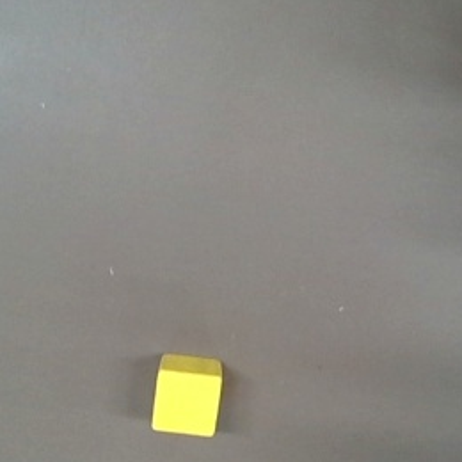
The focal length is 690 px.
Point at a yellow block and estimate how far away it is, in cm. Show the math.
Location: (187, 395)
Opposite edges: (157, 391), (219, 399)
Size in pixels = √((219 - 157)² + (399 - 391)²) = 63 px
Physical size ≈ 4.8 cm
Distance from the camera = focal length · physical size / size in pixels = 690 · 4.8 / 63 = 52.6 cm
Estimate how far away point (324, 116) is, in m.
0.545
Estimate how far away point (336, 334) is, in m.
0.571
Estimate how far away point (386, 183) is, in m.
0.552
